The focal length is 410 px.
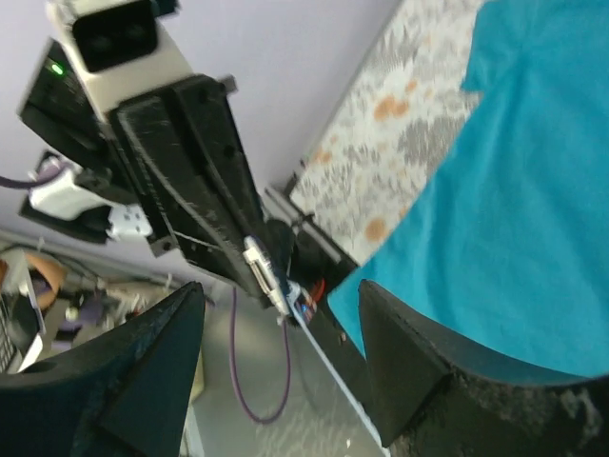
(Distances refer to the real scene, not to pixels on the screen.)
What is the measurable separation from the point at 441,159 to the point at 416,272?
15.9cm

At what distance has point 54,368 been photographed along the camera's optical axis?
65 millimetres

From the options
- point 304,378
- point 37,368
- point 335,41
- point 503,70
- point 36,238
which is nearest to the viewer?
point 37,368

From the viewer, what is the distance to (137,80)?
0.711 ft

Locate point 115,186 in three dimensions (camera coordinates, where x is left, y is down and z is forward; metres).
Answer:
(0.154, -0.034, 0.326)

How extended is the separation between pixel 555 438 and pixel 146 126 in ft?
0.68

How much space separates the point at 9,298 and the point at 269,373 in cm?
48.6

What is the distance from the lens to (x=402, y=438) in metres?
0.10

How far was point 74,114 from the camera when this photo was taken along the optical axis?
26.2 centimetres

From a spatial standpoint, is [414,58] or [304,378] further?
[414,58]

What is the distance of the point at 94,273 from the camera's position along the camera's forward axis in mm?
814

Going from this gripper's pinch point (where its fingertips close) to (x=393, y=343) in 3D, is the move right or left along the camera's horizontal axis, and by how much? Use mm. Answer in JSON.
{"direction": "right", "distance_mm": 30}

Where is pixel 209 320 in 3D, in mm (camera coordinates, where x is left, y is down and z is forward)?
(215, 208, 919)

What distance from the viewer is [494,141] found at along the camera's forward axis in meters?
0.50

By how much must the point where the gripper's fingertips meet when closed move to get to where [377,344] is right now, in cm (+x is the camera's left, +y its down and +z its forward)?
(-2.9, 1.3, -3.1)

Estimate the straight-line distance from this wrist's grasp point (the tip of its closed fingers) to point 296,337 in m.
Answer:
0.54

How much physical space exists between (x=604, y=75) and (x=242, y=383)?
67.7 cm

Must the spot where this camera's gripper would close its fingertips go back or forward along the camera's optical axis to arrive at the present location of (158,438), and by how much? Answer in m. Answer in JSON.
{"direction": "back", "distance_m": 0.057}

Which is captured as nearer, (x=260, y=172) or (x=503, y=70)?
(x=503, y=70)

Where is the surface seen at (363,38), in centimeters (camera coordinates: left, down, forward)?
(-12.3, -39.5, 86.5)

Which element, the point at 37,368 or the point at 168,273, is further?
the point at 168,273

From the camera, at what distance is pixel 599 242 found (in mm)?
384

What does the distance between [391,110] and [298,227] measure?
26.1 cm

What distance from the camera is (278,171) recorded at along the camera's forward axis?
0.92 meters

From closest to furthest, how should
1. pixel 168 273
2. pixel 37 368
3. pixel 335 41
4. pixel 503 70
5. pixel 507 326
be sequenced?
pixel 37 368 → pixel 507 326 → pixel 503 70 → pixel 335 41 → pixel 168 273

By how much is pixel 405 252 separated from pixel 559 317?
19.8 centimetres

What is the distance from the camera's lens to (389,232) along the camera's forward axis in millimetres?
591
